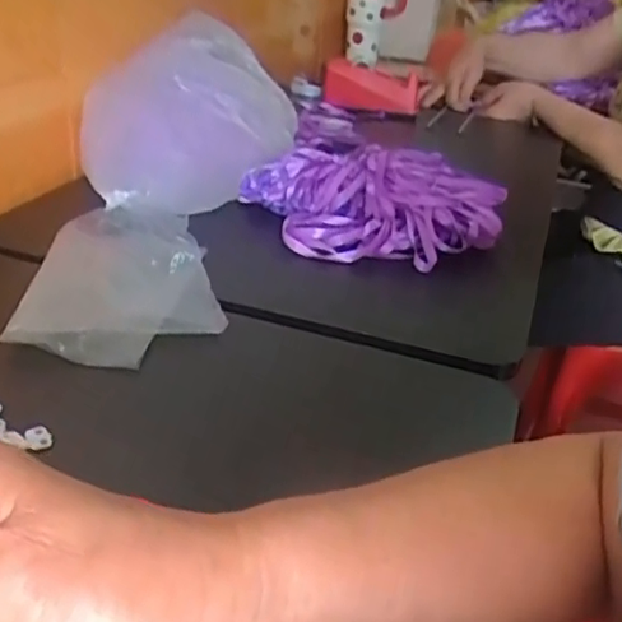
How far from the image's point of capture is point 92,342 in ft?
1.699

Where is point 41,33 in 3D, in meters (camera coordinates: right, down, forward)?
(-0.266, -0.273, 0.752)

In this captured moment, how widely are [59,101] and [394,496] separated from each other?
643mm

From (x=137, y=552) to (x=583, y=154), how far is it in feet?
3.627

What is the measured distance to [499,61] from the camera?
4.585 feet

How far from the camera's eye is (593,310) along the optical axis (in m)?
1.173

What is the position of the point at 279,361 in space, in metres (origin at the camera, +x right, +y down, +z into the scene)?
(-0.025, 0.041, 0.594)

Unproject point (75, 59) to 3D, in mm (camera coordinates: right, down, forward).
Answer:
(-241, -258, 780)

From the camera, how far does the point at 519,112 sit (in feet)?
4.319

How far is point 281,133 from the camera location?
2.680ft

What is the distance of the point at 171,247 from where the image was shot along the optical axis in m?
0.654

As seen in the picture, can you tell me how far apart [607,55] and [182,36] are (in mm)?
1161

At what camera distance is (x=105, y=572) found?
0.680 feet

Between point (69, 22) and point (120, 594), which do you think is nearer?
point (120, 594)

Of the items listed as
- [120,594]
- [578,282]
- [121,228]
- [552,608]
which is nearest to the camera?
[120,594]

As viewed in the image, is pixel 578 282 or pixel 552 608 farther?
pixel 578 282

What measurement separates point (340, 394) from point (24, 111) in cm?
43.6

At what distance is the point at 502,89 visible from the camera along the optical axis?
4.381 ft

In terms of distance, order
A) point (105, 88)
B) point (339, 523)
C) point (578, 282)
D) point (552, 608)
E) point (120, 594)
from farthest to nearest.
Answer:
point (578, 282) → point (105, 88) → point (552, 608) → point (339, 523) → point (120, 594)

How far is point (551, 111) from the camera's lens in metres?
1.184

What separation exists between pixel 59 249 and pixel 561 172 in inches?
37.27

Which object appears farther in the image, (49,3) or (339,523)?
(49,3)

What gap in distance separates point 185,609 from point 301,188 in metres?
0.588
